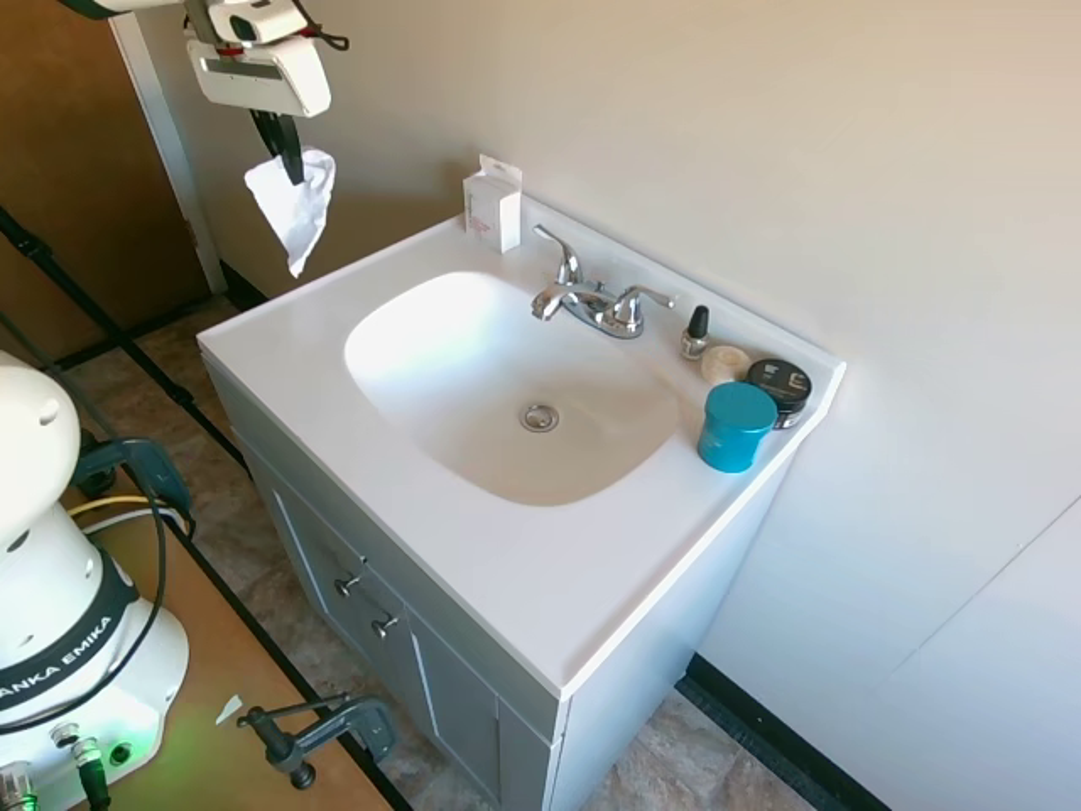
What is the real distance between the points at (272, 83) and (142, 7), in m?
0.14
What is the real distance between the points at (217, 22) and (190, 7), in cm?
3.6
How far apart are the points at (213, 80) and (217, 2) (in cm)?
12.7
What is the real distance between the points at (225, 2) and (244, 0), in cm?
1.9
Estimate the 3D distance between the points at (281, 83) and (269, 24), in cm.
6.2
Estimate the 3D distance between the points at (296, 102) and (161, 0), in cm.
15.0
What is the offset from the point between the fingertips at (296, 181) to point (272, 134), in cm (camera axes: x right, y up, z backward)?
-1.0, 4.0, 5.3
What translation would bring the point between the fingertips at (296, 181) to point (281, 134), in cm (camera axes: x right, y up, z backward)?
0.4, 3.7, 6.0
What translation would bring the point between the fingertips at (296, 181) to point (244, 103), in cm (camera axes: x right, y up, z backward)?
-3.8, 7.0, 6.9
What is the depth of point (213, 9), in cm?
69.3
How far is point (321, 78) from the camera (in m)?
0.74
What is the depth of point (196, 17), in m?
0.71
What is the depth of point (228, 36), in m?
0.71
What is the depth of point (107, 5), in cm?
61.5
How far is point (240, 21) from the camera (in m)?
0.69
